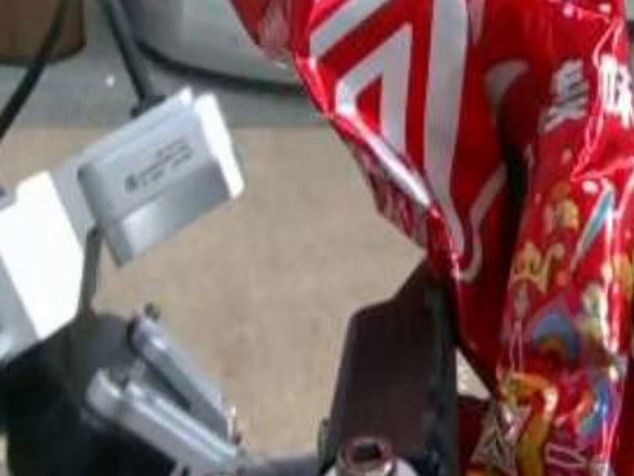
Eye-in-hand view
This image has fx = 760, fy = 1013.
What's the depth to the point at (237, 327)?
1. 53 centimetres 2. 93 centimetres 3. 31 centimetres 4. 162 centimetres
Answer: 2. 93 centimetres
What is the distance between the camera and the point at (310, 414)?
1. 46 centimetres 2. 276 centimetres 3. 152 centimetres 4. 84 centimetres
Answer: 4. 84 centimetres
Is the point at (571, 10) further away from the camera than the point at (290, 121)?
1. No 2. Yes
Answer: 1. No
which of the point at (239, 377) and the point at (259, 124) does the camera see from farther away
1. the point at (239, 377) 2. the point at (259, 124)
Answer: 2. the point at (259, 124)
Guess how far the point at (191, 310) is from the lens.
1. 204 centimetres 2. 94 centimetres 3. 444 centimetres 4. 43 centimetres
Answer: 2. 94 centimetres
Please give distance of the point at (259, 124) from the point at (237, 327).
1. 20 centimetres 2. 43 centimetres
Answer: 2. 43 centimetres
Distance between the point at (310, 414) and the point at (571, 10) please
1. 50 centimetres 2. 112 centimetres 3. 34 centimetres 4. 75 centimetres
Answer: 4. 75 centimetres
